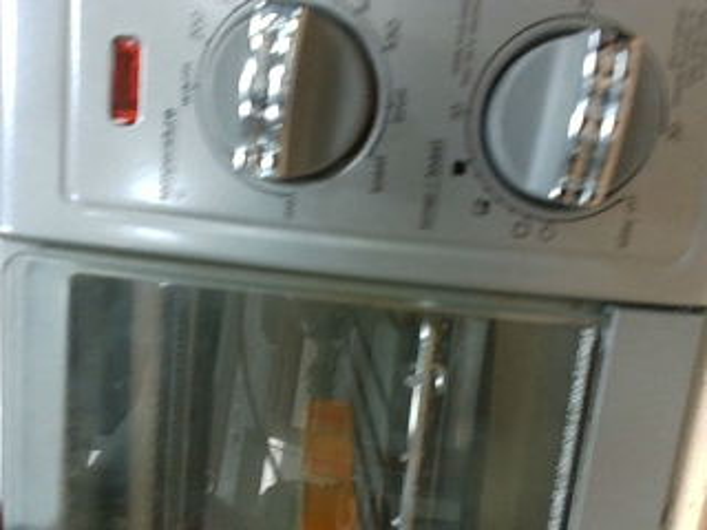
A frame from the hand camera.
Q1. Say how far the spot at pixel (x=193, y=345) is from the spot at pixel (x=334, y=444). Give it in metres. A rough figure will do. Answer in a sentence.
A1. The straight-line distance between the spot at pixel (x=193, y=345) and the spot at pixel (x=334, y=444) is 0.05 metres.

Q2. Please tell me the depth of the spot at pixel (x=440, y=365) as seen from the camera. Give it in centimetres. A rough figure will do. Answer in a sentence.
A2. Measured from the camera, the spot at pixel (x=440, y=365) is 17 centimetres away.

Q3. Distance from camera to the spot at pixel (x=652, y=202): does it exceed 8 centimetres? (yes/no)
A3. yes

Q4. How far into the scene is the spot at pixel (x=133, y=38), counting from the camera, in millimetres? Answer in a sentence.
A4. Seen from the camera, the spot at pixel (x=133, y=38) lies at a depth of 153 millimetres.

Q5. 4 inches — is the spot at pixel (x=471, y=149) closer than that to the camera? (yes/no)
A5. no

